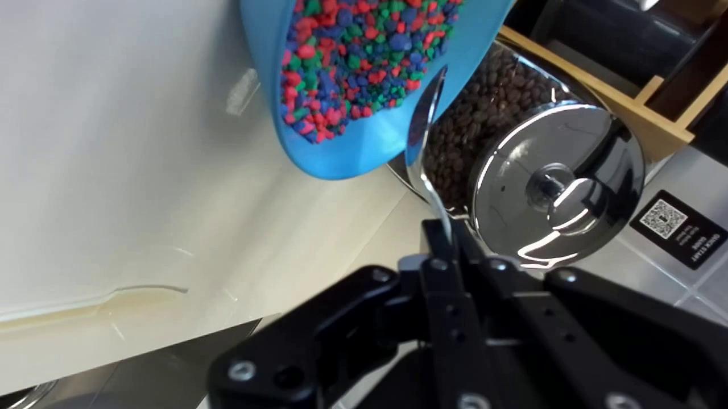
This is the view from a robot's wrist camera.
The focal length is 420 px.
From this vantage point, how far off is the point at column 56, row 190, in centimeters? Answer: It's roughly 19.0 centimeters from the lens.
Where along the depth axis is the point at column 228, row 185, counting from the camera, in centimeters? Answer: Estimated at 27.7 centimeters.
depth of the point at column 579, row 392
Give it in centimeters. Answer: About 7.2 centimeters from the camera.
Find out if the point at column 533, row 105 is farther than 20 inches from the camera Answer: No
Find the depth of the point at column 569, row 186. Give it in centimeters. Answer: I'd estimate 29.3 centimeters.
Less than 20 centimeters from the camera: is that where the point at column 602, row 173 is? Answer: No
